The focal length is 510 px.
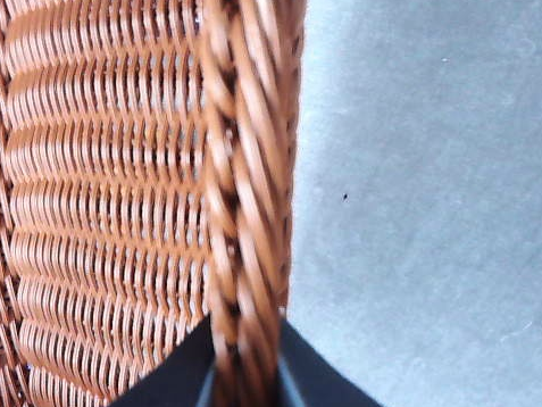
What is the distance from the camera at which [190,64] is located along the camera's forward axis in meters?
0.173

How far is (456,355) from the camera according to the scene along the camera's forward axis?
0.356m

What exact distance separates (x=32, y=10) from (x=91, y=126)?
0.065 m

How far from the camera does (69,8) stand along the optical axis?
0.208 m

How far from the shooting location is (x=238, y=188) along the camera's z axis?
0.308ft

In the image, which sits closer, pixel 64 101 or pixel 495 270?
pixel 64 101

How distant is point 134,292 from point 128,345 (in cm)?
2.1

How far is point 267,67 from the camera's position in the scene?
0.294 feet

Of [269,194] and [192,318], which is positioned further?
[192,318]

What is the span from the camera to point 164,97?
0.588 ft

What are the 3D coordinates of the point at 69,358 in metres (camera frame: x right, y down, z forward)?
(-0.086, 0.067, 0.215)

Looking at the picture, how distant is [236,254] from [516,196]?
315 mm

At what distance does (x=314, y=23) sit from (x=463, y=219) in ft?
0.656

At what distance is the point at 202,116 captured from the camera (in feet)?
0.554

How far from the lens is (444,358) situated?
0.358m

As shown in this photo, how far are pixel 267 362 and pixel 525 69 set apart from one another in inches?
13.73

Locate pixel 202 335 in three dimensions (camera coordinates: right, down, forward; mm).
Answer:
(-14, 28, 107)

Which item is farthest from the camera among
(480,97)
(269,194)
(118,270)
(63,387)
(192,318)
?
(480,97)

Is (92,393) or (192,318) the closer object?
(192,318)

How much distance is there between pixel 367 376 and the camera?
1.226 feet

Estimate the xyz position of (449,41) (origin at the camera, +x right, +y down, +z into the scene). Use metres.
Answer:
(0.132, -0.120, 0.392)

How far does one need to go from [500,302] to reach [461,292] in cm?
2.5

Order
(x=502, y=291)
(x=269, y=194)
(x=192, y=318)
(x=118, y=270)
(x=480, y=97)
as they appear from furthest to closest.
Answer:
(x=480, y=97) > (x=502, y=291) > (x=118, y=270) > (x=192, y=318) > (x=269, y=194)
